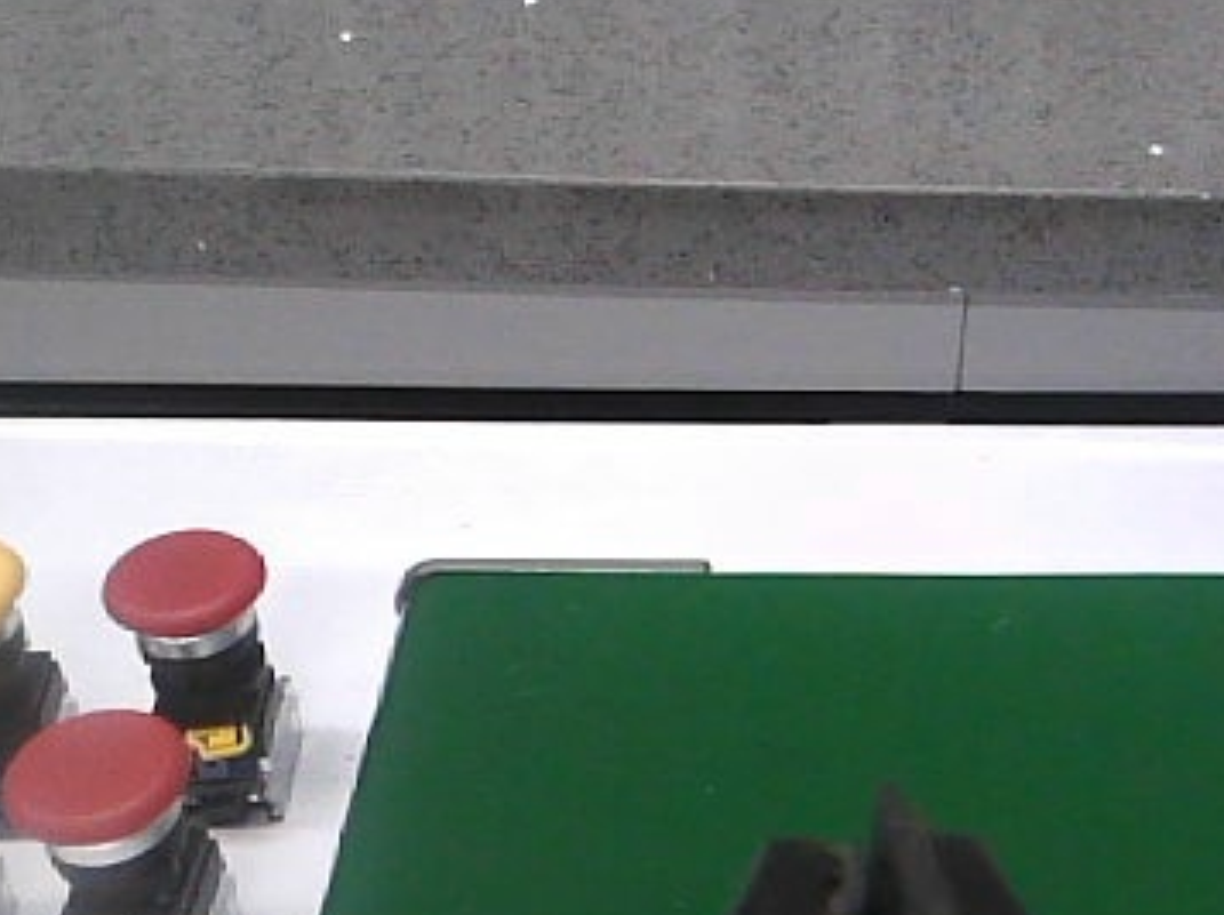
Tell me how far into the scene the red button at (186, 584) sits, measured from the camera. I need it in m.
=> The camera is 0.417 m from the red button at (186, 584).
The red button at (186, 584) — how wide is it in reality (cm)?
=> Around 3.7 cm across.
